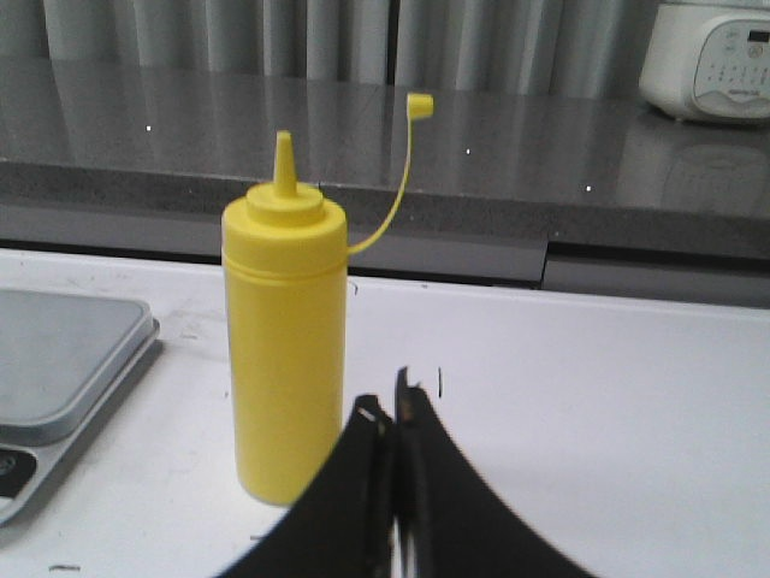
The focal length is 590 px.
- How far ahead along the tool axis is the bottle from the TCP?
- Roughly 16.3 cm
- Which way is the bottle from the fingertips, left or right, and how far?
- 5.1 cm left
